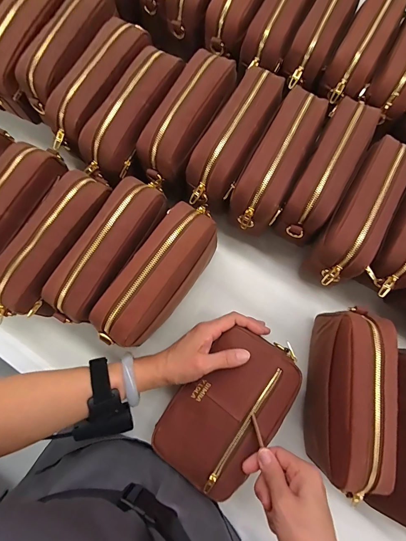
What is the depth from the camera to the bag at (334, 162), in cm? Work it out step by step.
Edge pixels: (364, 103), (292, 240)
True span parallel to the image plane ≈ 20.5 cm
Span in pixels = √((364 - 292)² + (240 - 103)²) = 155 px
Focal length ≈ 310 px
Distance from the camera = focal length · true span / span in pixels = 310 · 20.5 / 155 = 41.0 cm
